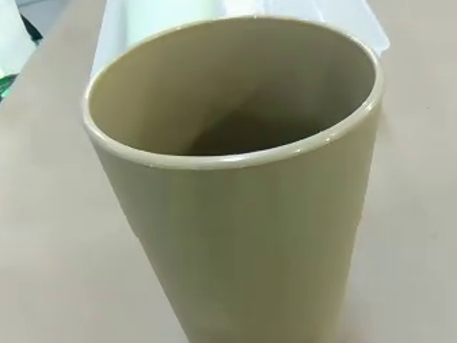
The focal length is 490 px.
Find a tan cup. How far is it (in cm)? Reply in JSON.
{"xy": [233, 126], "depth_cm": 18.5}
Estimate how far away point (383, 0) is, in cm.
56.6
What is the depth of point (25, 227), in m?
0.33
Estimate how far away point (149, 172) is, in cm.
11.0
